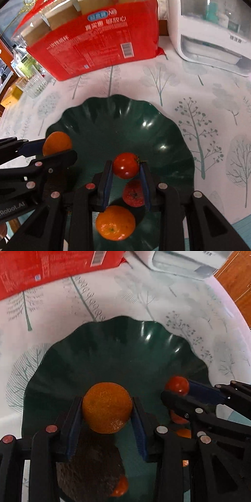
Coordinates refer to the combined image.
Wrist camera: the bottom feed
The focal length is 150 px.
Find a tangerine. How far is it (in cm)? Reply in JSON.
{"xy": [107, 407], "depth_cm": 9.7}
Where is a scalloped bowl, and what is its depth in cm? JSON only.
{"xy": [129, 349], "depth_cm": 17.6}
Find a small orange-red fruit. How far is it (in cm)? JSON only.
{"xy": [121, 487], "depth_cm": 10.9}
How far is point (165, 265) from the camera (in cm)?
26.4
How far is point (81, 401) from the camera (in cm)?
11.0
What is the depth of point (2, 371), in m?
0.150
